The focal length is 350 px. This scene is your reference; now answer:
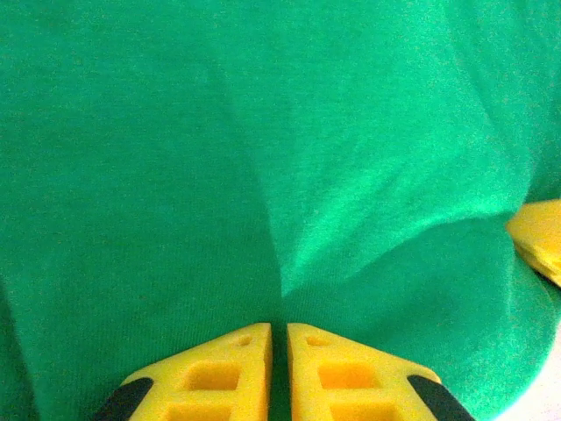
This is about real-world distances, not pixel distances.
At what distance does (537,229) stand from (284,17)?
144 millimetres

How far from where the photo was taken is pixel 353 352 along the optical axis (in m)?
0.07

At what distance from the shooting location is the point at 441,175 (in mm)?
131

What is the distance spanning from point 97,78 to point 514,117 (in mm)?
178

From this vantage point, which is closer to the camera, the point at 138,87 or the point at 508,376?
the point at 138,87

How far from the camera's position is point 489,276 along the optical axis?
13.3 centimetres

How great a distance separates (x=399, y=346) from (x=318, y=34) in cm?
10.2

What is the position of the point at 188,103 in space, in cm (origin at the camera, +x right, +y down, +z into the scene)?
(-2.2, -2.8, 8.9)

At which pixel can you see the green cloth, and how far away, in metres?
(262,158), 0.098 metres

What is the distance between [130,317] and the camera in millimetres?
78

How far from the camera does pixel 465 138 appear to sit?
13.9 centimetres

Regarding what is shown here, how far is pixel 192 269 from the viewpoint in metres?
0.09

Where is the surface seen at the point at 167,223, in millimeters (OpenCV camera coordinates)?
(-27, 3, 85)

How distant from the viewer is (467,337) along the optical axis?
0.394ft

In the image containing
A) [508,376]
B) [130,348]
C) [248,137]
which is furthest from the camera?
[508,376]

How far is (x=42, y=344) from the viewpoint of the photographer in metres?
0.07

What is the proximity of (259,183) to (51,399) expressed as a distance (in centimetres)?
6.7

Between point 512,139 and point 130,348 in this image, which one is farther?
point 512,139
